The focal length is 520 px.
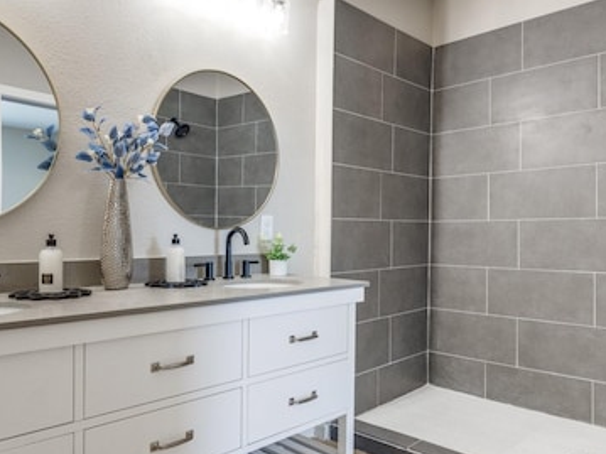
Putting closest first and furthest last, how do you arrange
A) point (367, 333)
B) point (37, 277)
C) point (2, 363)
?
point (2, 363)
point (37, 277)
point (367, 333)

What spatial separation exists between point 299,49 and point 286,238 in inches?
37.1

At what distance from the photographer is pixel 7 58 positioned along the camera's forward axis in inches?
64.6

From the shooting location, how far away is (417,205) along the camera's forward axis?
10.6 feet

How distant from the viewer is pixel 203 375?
1545mm

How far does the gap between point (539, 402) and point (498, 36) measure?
2.08 metres

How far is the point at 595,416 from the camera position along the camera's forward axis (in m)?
2.68

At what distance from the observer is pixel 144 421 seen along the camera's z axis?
1.41m

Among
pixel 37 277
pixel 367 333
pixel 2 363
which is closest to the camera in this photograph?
pixel 2 363

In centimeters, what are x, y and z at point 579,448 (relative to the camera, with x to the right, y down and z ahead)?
(127, 102, 240)

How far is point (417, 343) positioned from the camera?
3.20m

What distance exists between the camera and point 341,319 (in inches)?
80.6

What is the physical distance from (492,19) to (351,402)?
92.5 inches

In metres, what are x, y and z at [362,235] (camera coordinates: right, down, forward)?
(0.32, 0.05, 2.82)

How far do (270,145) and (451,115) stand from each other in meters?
1.34

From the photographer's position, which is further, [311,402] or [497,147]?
[497,147]

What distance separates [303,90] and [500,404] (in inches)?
81.2

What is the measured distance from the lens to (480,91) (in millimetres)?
3132

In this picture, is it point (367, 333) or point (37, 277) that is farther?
point (367, 333)

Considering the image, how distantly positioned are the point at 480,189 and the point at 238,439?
6.99 ft

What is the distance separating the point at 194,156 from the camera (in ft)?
7.25

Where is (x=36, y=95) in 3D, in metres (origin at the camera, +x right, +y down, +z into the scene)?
(-0.87, -0.43, 1.70)
